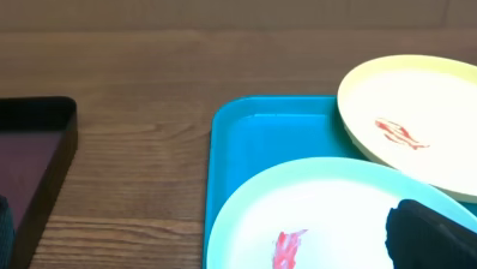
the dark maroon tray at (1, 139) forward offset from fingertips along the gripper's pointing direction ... 249 mm
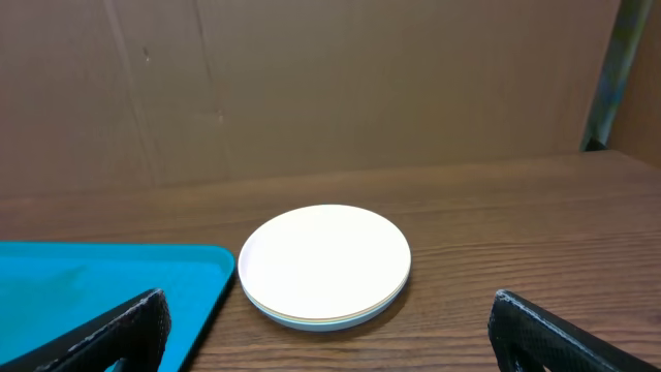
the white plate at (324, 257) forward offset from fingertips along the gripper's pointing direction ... 247 mm
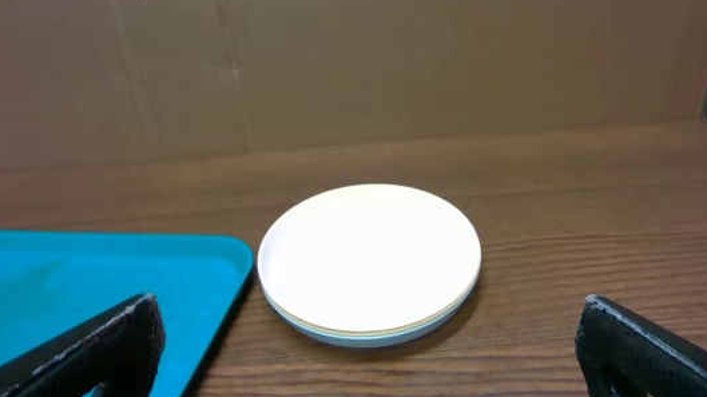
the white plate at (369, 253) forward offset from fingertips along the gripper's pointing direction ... 247 mm
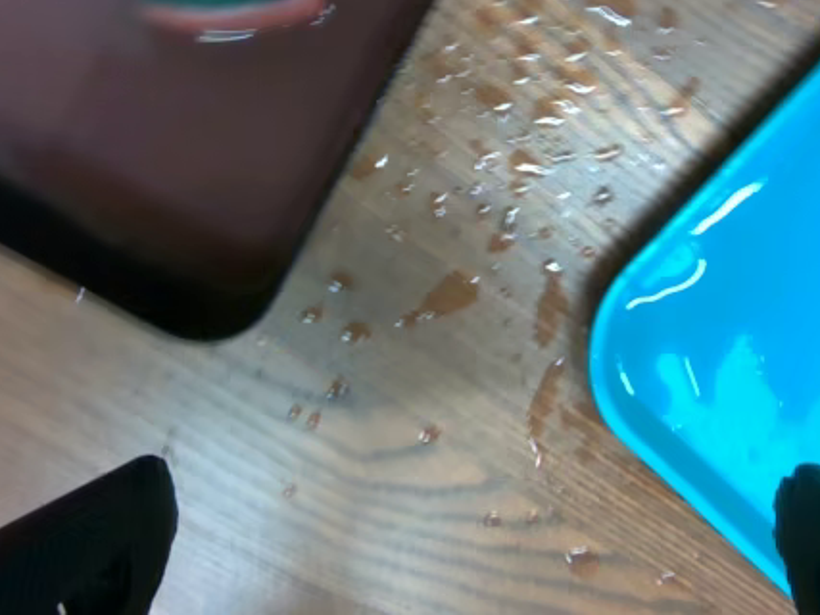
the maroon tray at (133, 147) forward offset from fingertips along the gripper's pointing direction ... 139 mm
